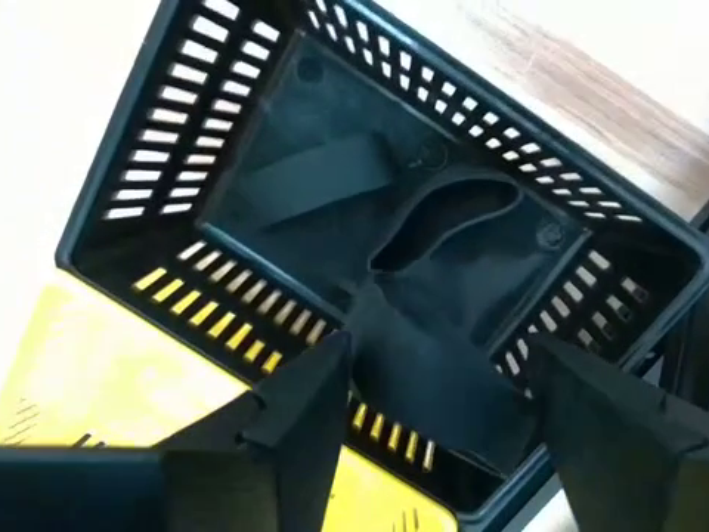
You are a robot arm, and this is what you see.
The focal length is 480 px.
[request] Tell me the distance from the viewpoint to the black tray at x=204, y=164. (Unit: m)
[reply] I'd say 0.176 m.
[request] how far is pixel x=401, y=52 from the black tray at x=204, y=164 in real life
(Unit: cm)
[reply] I get 8.5 cm.
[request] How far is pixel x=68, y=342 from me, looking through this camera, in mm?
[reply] Around 179 mm.
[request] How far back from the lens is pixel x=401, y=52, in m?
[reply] It's 0.125 m away.
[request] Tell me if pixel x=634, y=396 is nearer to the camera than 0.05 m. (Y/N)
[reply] N
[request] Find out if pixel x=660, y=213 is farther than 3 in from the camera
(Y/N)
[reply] Y
